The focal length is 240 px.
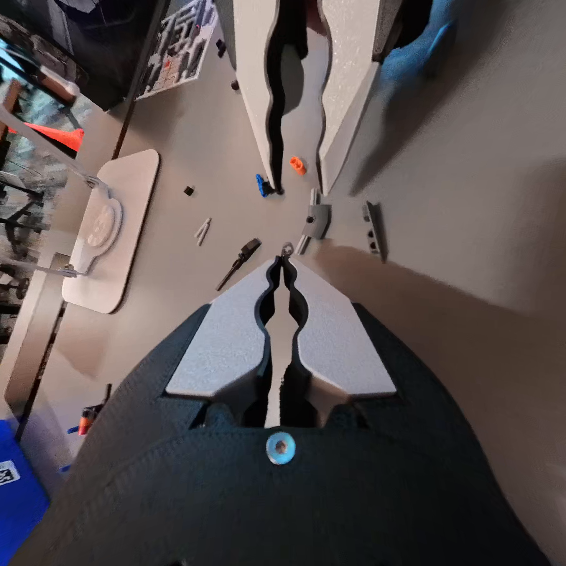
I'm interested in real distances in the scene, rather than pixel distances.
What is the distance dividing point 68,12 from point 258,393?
0.568 meters

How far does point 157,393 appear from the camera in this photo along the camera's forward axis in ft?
0.208

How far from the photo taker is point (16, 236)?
3019mm

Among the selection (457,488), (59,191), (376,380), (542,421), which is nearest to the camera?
(457,488)

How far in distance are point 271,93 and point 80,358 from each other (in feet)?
1.209

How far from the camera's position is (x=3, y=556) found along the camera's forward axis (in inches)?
8.24

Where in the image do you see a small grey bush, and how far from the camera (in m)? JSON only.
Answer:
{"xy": [287, 247], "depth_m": 0.192}

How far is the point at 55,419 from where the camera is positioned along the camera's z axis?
0.306 meters

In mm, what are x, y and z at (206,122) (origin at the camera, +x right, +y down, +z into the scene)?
(-90, -189, 281)

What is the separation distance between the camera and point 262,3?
111 mm

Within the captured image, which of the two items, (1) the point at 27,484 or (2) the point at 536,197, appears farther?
(1) the point at 27,484

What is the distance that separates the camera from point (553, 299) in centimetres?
11.4

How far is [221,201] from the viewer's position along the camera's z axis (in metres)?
0.241

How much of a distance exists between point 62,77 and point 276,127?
0.481 metres

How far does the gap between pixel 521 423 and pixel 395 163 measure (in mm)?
161

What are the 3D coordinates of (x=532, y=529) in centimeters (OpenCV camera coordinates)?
(10.7, 10.6, 10.2)

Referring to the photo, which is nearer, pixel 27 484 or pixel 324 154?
pixel 324 154

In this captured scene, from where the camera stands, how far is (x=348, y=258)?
0.547ft
